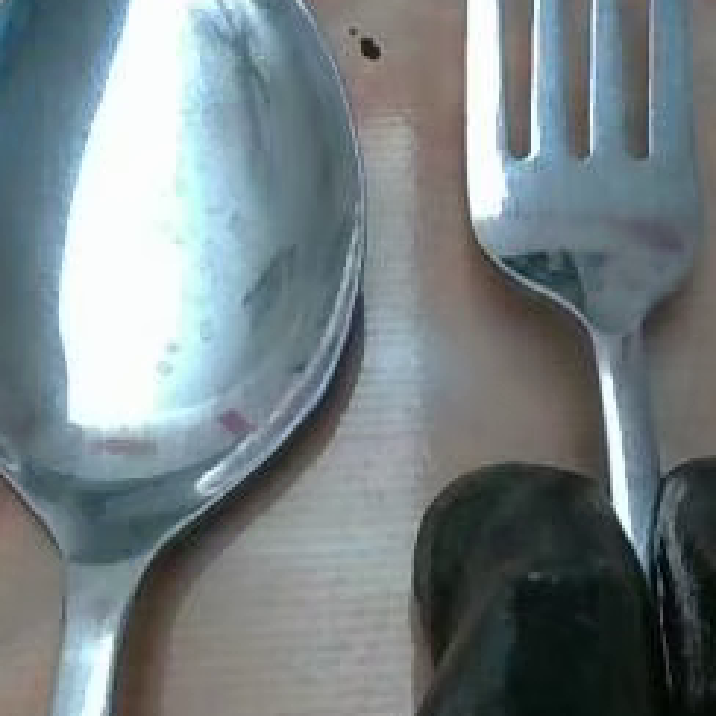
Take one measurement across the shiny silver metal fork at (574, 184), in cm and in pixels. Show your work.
Physical size ≈ 2.6 cm
Endpoints: (468, 184), (699, 184)
Apparent size = 699 − 468 = 231 px
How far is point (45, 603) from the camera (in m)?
0.109
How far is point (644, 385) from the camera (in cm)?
11.9
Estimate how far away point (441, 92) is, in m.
0.137
